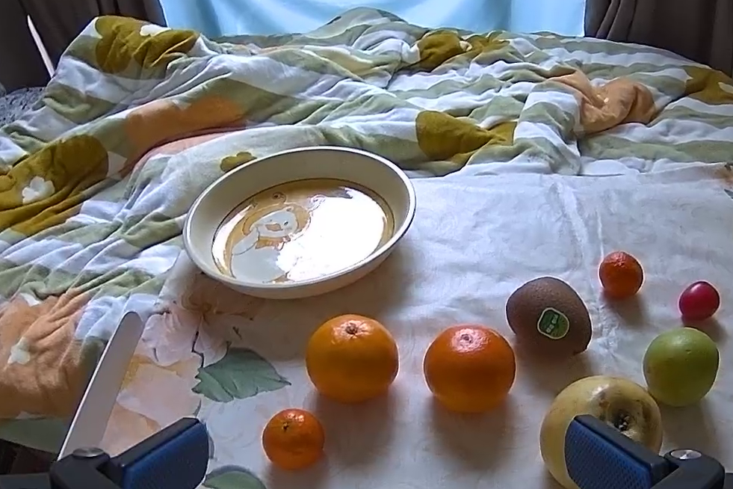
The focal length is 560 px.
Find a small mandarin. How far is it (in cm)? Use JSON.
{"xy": [294, 439], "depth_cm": 31.2}
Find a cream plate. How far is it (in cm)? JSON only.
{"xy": [206, 241], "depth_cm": 46.6}
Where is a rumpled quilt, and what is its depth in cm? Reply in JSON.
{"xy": [34, 192], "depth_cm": 89.1}
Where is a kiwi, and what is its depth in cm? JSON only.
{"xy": [548, 315], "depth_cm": 35.4}
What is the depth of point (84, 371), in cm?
66.4
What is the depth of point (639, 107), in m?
0.985
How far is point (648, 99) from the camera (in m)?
0.990
